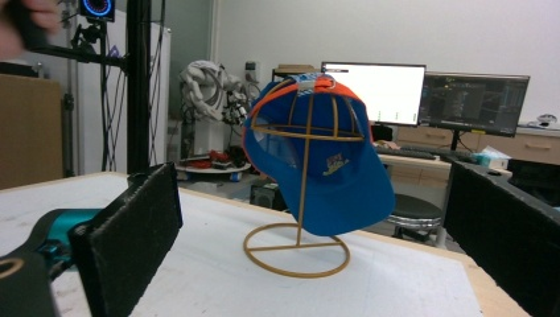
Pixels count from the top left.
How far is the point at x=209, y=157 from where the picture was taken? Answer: 304.9 centimeters
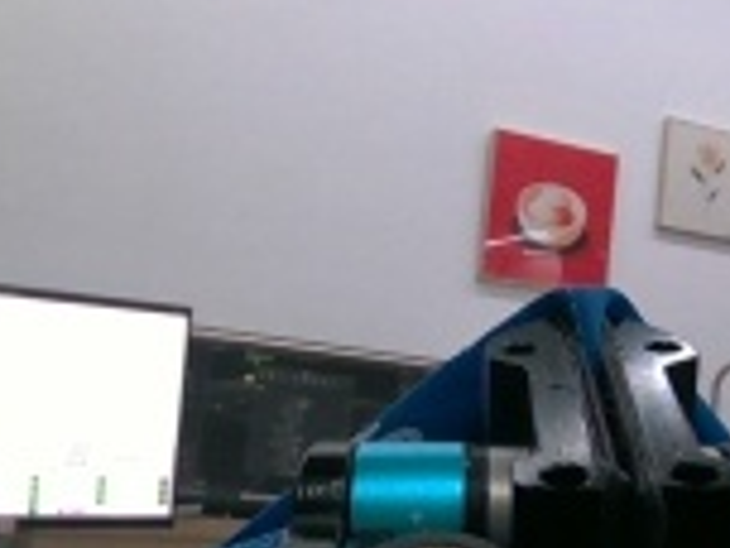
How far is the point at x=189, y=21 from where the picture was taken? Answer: 307.2 centimeters
